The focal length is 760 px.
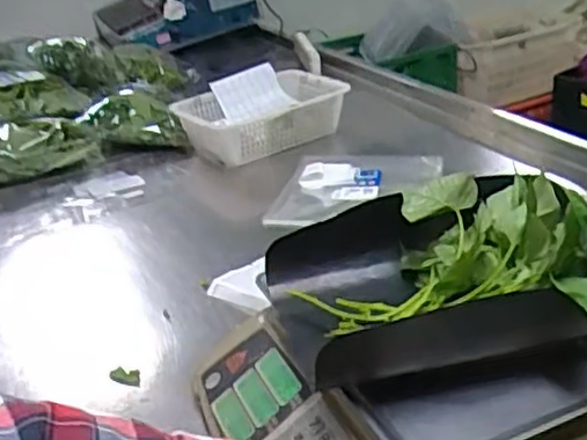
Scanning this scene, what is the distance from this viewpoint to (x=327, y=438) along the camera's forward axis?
25.62 inches

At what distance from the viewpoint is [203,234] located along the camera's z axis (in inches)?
45.42

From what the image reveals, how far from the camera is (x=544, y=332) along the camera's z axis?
0.631 m

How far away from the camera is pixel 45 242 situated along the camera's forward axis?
1193 mm

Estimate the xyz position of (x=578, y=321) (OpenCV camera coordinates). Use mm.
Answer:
(228, 81, 604)

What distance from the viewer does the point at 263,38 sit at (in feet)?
6.426

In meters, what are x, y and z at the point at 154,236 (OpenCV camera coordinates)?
(-0.209, 0.025, 1.146)

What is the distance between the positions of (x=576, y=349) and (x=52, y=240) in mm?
827

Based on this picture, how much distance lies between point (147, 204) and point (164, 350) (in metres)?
0.351

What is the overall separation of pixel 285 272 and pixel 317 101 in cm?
64.2

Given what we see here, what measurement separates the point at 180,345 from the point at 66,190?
1.563 feet

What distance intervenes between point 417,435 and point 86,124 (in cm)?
97.6

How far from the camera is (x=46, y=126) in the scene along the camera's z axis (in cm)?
134.0

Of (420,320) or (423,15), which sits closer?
(420,320)

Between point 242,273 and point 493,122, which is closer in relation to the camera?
point 242,273

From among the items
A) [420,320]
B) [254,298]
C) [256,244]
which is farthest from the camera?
[256,244]

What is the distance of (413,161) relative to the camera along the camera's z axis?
1287mm

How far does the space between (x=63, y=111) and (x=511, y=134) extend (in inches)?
32.00

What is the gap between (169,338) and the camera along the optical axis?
3.186 ft

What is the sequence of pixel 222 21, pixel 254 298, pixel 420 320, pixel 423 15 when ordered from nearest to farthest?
pixel 420 320, pixel 254 298, pixel 222 21, pixel 423 15

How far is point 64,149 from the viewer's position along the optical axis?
1.340 meters

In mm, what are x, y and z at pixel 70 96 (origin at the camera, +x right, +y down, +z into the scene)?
(-421, -233, 1441)

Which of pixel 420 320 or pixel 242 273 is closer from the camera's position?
pixel 420 320
